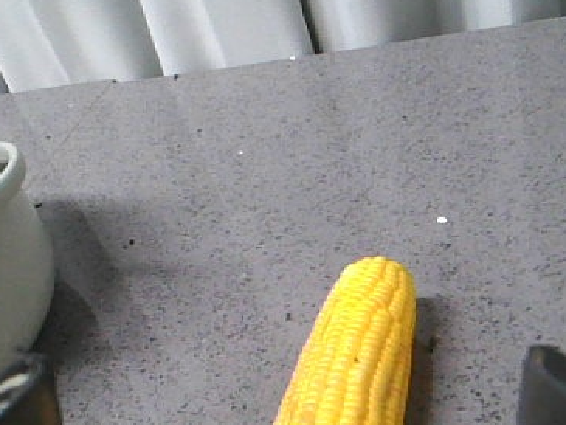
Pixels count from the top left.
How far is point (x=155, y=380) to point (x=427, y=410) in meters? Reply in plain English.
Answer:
I get 0.144 m.
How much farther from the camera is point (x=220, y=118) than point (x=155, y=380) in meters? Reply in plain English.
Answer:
Looks like 0.218 m.
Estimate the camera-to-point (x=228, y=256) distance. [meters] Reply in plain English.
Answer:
The depth is 0.469 m.
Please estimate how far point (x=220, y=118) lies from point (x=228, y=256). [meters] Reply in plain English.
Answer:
0.183 m
